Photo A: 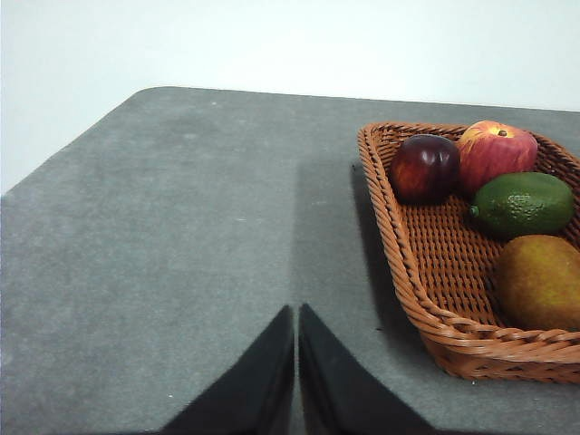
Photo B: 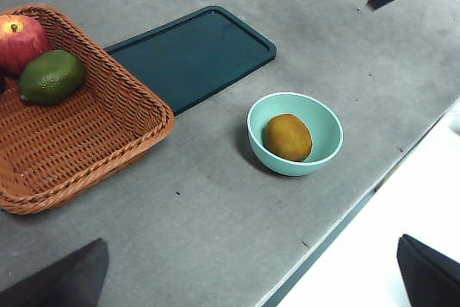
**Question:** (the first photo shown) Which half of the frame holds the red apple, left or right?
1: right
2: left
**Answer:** 1

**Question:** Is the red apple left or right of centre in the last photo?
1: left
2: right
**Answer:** 1

